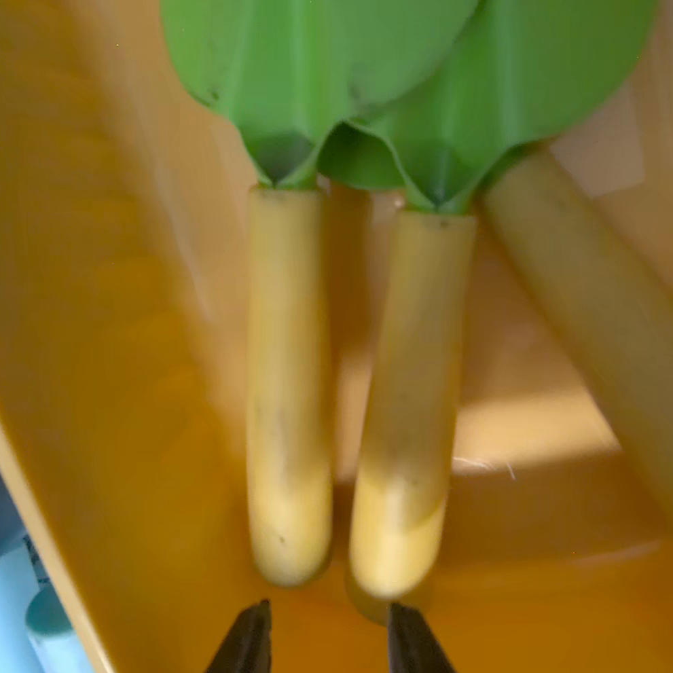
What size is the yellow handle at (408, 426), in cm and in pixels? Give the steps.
Physical span ≈ 8.9 cm
Edges: (388, 599), (433, 214)
Span in the image = √((433 − 388)² + (599 − 214)²) = 388 px
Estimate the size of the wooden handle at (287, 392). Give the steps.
Physical span ≈ 9.7 cm
Edges: (285, 190), (290, 585)
Span in the image = √((290 − 285)² + (585 − 190)²) = 395 px
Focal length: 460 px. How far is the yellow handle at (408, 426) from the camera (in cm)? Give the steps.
Depth = focal length × physical span / span in the image = 460 × 8.9 / 388 = 10.6 cm
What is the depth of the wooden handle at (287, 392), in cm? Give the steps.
Depth = focal length × physical span / span in the image = 460 × 9.7 / 395 = 11.3 cm
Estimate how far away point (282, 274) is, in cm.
9.6
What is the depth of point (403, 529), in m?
0.111
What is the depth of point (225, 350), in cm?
14.0
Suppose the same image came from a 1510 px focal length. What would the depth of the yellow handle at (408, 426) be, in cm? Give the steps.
Depth = focal length × physical span / span in the image = 1510 × 8.9 / 388 = 34.6 cm
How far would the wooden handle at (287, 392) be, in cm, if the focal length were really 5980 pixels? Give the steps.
Depth = focal length × physical span / span in the image = 5980 × 9.7 / 395 = 146.9 cm
